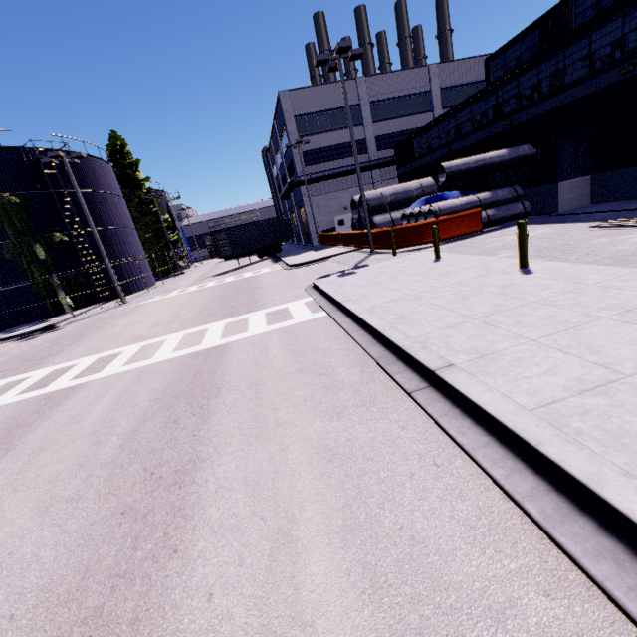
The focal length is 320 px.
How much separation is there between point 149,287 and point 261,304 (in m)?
24.8

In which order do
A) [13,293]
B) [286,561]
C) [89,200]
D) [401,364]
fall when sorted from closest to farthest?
[286,561] < [401,364] < [13,293] < [89,200]

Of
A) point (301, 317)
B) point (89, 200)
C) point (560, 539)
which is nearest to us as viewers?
point (560, 539)

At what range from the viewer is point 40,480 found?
4574 mm

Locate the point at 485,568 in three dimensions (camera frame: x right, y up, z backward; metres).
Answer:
(1.19, -1.79, -2.28)

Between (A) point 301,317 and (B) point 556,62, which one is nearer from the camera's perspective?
(A) point 301,317

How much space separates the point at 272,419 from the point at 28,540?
2948mm

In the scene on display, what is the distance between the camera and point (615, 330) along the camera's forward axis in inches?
173

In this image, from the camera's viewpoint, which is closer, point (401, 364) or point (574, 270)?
point (401, 364)

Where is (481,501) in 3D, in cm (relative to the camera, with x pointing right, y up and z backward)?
(141, -159, -277)

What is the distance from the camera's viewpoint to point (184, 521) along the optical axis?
10.8ft

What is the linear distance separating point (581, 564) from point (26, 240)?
32.1m

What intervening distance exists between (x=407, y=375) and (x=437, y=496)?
2130mm

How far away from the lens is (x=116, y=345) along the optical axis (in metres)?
11.5

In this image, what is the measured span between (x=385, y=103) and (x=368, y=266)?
93.4 ft

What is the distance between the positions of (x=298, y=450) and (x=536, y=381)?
116 inches

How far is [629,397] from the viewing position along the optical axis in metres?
3.16

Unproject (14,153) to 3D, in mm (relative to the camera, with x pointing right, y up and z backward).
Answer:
(-21689, 11750, -22719)

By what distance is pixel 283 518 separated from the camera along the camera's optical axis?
305 centimetres

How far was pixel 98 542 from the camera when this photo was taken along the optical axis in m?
3.27

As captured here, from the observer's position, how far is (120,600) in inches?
104

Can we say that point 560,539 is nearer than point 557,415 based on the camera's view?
Yes

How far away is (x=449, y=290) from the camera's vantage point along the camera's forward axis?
7930mm
